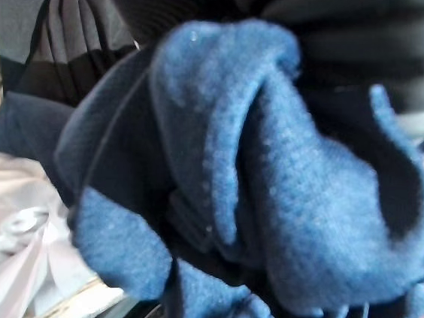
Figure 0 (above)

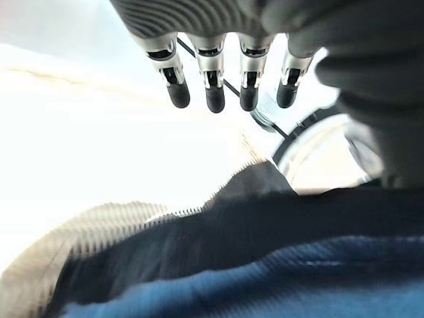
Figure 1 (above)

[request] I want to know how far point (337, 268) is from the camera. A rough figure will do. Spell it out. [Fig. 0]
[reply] Five centimetres.
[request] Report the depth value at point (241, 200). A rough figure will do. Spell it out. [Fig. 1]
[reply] Thirteen centimetres.
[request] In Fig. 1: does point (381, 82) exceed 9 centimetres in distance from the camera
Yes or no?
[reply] No.
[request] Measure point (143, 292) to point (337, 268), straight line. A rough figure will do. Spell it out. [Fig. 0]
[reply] Five centimetres.
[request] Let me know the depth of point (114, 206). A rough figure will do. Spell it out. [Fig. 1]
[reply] Seventeen centimetres.
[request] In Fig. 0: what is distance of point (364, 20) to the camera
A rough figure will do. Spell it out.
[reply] Five centimetres.
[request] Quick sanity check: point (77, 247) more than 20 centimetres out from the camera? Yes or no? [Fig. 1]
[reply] No.
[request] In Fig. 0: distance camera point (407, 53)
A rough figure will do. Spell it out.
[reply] Five centimetres.
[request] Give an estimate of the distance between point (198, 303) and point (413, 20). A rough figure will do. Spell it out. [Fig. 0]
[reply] Eight centimetres.
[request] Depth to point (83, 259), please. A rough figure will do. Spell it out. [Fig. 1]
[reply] Thirteen centimetres.
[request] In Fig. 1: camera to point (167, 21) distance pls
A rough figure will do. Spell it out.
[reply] Seven centimetres.
